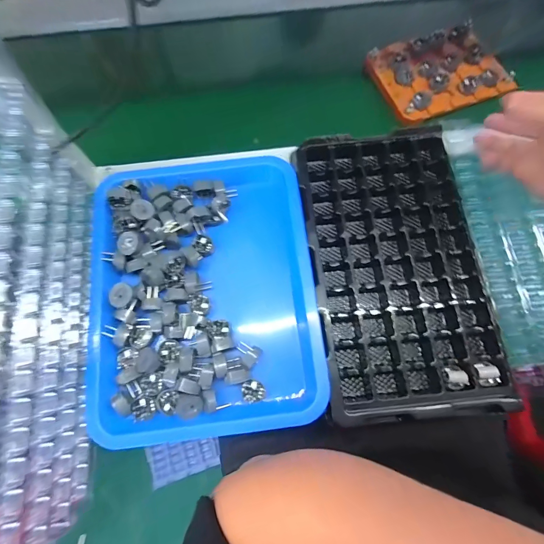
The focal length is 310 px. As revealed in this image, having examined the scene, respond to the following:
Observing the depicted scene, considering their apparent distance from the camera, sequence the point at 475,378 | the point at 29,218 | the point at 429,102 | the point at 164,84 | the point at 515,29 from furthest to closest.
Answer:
the point at 515,29
the point at 164,84
the point at 429,102
the point at 475,378
the point at 29,218

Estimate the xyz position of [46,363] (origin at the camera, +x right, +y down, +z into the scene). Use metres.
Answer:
(-0.197, 0.080, 0.272)

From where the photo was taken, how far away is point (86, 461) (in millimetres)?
338

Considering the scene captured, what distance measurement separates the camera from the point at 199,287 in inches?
15.47

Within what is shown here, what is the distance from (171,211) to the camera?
410 mm

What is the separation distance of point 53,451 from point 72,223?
0.231m

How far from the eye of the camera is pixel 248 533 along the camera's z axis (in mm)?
198

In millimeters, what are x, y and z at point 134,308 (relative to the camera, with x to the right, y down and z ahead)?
(-164, 44, 372)

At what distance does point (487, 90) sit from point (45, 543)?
0.759 m

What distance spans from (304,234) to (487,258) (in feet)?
0.767

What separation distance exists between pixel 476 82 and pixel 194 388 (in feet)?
1.943

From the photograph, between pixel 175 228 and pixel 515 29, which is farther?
pixel 515 29

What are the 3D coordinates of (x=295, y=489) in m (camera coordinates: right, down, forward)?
(0.016, 0.146, 0.209)

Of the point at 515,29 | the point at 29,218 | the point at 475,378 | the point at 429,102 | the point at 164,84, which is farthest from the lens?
the point at 515,29

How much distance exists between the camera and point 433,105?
457 mm

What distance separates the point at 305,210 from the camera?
1.295 feet

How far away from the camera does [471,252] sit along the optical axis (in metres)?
0.380

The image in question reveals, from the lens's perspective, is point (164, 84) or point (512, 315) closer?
point (512, 315)

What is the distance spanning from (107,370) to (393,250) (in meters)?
0.379

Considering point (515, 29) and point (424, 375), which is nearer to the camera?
point (424, 375)

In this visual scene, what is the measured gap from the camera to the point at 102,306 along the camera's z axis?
14.46 inches

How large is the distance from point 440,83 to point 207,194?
1.293 ft

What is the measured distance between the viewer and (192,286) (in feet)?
1.216
